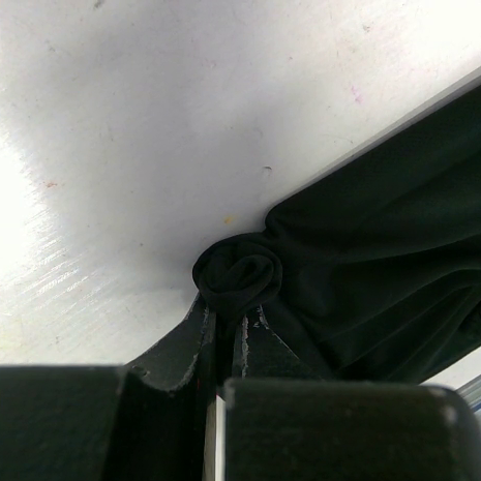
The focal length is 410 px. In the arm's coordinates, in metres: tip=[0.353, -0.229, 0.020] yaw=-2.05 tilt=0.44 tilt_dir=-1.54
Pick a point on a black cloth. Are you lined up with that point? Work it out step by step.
Black cloth: at (439, 242)
Spot straight below the gripper: (223, 279)
Error right in the picture: about 0.088 m
Error up in the picture: about 0.006 m
Picture right, in the arm's axes = (cos(yaw), sin(yaw)) = (cos(-2.05), sin(-2.05)) = (-0.461, -0.887)
Picture up, in the arm's axes = (-sin(yaw), cos(yaw)) = (0.887, -0.461)
Move = error right * picture right + error up * picture up = 0.088 * (-0.461, -0.887) + 0.006 * (0.887, -0.461) = (-0.035, -0.081) m
Target = tip + move = (0.353, -0.229) + (-0.035, -0.081) = (0.318, -0.310) m
Distance to move = sqrt((-0.035)^2 + (-0.081)^2) = 0.088 m
Lined up (within 0.02 m)? 0.088 >= 0.02, so no
